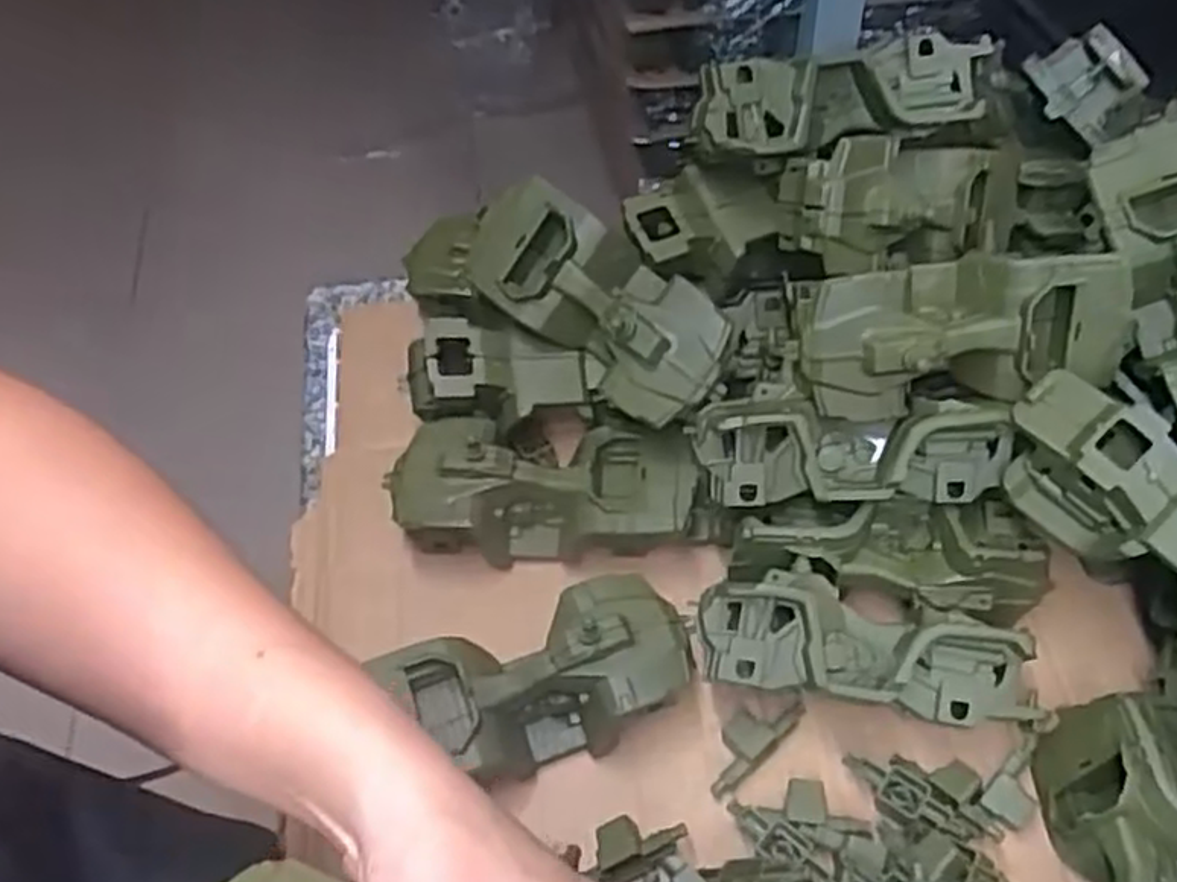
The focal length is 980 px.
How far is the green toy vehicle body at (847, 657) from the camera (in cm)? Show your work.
Edges: (694, 615), (1025, 678)
Real span ≈ 17.5 cm
Span in the image = √((1025 - 694)² + (678 - 615)²) = 337 px
Depth = focal length · real span / span in the image = 980 · 17.5 / 337 = 50.9 cm
